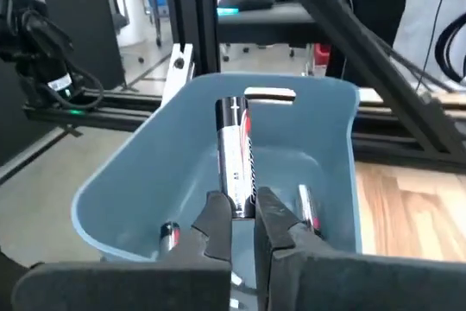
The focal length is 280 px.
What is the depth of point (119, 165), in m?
0.17
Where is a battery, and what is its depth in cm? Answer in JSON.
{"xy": [236, 160], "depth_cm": 10.9}
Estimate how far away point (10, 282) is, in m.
0.20
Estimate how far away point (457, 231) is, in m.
0.20
